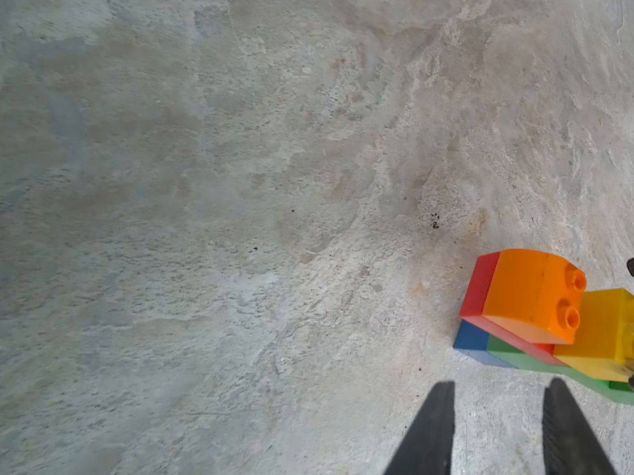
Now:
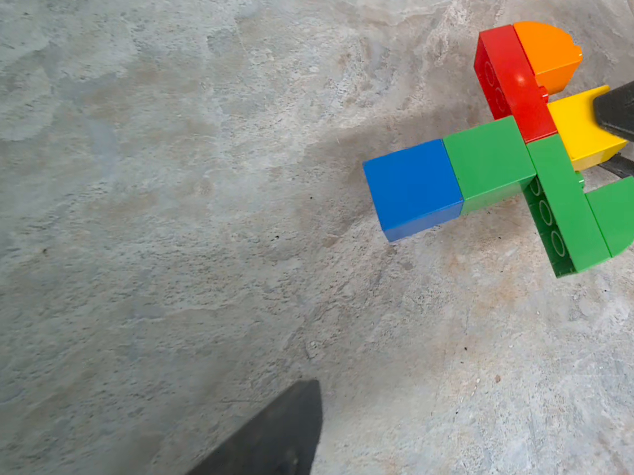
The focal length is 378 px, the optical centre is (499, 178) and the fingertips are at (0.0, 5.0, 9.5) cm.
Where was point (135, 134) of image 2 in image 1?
[105, 116]
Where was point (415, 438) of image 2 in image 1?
[367, 449]
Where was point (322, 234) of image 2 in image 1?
[300, 250]
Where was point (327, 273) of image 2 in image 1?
[301, 290]
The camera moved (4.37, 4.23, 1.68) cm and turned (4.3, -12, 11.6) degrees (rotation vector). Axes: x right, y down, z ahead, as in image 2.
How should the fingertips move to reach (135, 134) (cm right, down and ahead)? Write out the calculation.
Match in image 1: (105, 116)
Lens distortion: small
Corrected for the turn = (105, 116) rotated by (-4.3, 12, -11.6) degrees = (242, 212)
Disparity in x = 242 - 135 = 107 px
Pixels from centre = 242 - 499 = -257 px
Depth = (focal length × move right - pixels from centre × move ahead) / disparity = (378 × 4.37 - (-257) × 1.68) / 107 = (1651.86 - (-431.76)) / 107 = 2083.62 / 107 = 19.5 cm
Right of the camera = (x - centre x) × depth / focal length = (135 - 499) × 19.5 / 378 = -18.8 cm
Down from the camera = (y - centre y) × depth / focal length = (134 - 178) × 19.5 / 378 = -2.3 cm
Offset = (right, down, depth) - fingertips = (-18.8, -2.3, 19.5) - (0.0, 5.0, 9.5) = (-18.8, -7.3, 10.0) cm
Is that point where the fingertips would close? no
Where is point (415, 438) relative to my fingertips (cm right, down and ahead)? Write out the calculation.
Match in image 1: (367, 449)
Lens distortion: small
Corrected for the turn = (367, 449) rotated by (-4.3, 12, -11.6) degrees = (505, 497)
Disparity in x = 505 - 415 = 90 px
Pixels from centre = 505 - 499 = 6 px
Depth = (focal length × move right - pixels from centre × move ahead) / disparity = (378 × 4.37 - 6 × 1.68) / 90 = (1651.86 - 10.08) / 90 = 1641.78 / 90 = 18.2 cm
Right of the camera ≈ -4.0 cm
Down from the camera ≈ 11.7 cm
Offset = (right, down, depth) - fingertips = (-4.0, 11.7, 18.2) - (0.0, 5.0, 9.5) = (-4.0, 6.7, 8.7) cm
Is that point where the fingertips would close? no
